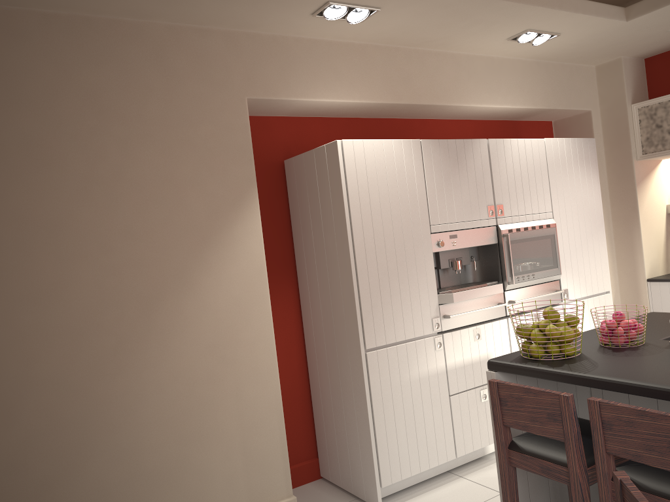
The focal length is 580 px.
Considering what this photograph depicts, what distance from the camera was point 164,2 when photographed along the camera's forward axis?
3.02m

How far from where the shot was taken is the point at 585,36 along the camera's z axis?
14.6ft

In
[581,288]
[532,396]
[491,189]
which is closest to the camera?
[532,396]

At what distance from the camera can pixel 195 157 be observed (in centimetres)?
333

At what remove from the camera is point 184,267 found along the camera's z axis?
3264mm

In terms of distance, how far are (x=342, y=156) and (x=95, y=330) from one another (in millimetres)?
1697

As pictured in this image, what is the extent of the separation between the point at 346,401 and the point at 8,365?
193 centimetres

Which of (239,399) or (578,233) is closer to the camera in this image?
(239,399)

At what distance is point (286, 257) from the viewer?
409 cm

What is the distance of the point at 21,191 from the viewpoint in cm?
285

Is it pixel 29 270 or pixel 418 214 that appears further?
pixel 418 214

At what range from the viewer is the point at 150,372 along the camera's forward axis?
3136 mm

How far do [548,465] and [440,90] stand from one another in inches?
115

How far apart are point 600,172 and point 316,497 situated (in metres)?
3.80

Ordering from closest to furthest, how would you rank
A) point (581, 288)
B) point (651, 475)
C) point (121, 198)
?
point (651, 475) → point (121, 198) → point (581, 288)

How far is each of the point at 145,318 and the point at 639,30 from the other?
13.6 ft

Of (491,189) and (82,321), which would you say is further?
(491,189)

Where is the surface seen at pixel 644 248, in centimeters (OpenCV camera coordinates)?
(276, 0, 518)

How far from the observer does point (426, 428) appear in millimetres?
3731

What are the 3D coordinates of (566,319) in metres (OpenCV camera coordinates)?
(1.06, 0.33, 2.66)

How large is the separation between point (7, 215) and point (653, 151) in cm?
497

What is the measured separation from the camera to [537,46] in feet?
14.9

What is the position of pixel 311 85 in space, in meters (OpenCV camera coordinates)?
(-0.15, -1.05, 3.76)
